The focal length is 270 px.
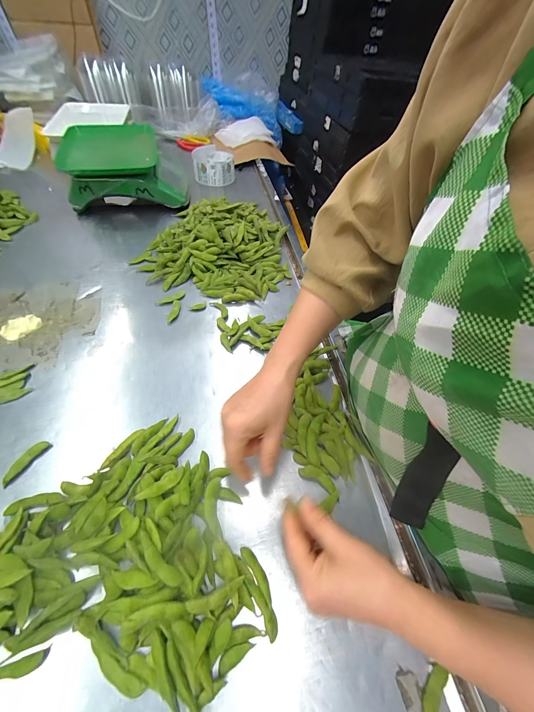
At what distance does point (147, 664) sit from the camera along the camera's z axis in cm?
25.4

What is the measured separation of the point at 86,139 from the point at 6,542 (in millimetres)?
860

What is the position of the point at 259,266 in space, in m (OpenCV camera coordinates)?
(-0.018, -0.200, 0.608)

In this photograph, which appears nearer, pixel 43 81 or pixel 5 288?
pixel 5 288

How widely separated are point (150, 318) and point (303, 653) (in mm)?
510

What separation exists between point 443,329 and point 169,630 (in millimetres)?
351

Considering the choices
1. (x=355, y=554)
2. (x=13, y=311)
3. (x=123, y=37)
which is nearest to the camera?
(x=355, y=554)

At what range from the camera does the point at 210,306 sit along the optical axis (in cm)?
54.5

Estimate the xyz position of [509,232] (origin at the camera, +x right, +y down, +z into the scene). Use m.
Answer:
(0.109, -0.055, 0.122)

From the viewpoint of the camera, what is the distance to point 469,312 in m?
0.144

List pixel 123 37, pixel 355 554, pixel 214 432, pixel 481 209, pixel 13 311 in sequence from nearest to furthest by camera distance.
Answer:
pixel 481 209 → pixel 355 554 → pixel 214 432 → pixel 13 311 → pixel 123 37

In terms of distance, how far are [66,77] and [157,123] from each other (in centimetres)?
27.1

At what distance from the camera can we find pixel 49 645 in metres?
0.262

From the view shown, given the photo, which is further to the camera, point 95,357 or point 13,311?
point 13,311

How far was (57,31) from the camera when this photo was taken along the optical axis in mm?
939

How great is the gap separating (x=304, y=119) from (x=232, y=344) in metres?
1.067

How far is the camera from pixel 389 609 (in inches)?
8.30

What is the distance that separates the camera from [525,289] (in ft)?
0.384

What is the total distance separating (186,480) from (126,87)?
4.230 ft

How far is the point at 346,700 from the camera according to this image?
0.254 meters

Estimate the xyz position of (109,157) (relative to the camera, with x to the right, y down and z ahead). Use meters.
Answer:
(-0.389, -0.491, 0.675)

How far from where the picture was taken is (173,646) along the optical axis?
0.823 feet

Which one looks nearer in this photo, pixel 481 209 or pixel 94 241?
pixel 481 209
